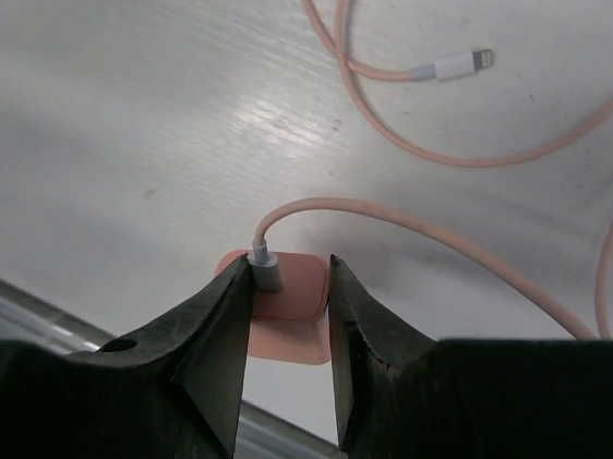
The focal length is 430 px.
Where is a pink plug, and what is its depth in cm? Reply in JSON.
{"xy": [299, 297], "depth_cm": 15.5}
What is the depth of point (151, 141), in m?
0.213
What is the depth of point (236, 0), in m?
0.178
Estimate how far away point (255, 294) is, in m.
0.153
